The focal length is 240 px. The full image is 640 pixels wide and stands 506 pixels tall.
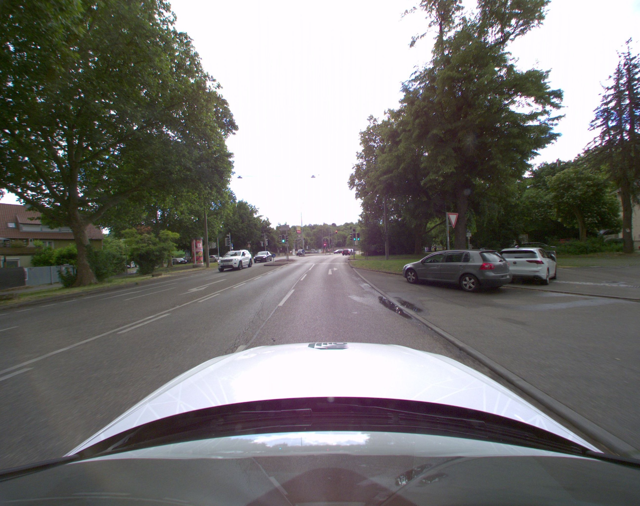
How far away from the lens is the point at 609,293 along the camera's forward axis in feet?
23.1

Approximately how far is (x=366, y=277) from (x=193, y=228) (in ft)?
104

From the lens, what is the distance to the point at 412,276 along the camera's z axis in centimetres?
1058

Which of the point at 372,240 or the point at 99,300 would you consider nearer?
the point at 99,300

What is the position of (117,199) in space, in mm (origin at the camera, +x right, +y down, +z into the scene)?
(-14551, -3618, 16840)

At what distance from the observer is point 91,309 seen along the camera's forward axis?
293 inches

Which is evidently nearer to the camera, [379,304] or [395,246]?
[379,304]

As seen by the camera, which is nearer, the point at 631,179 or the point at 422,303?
the point at 422,303

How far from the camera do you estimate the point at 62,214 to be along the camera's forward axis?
18.1 m

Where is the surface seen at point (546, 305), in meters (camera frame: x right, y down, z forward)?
(5.64, 1.35, 6.07)

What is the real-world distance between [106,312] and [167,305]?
1.45 m

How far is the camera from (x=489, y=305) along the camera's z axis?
6350mm

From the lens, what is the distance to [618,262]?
14.8 metres

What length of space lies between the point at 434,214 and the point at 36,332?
66.3 feet

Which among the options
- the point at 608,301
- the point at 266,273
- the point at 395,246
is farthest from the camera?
the point at 395,246

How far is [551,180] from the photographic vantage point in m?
24.7

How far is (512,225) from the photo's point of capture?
24020 mm

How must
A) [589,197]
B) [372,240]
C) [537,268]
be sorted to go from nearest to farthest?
1. [537,268]
2. [589,197]
3. [372,240]

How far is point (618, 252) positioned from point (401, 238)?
22078mm

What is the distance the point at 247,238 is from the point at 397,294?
56518 millimetres

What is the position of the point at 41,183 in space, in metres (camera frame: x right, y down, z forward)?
(-18.15, -4.27, 15.34)

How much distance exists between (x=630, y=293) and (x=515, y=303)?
3.70m

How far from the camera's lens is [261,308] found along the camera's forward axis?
256 inches
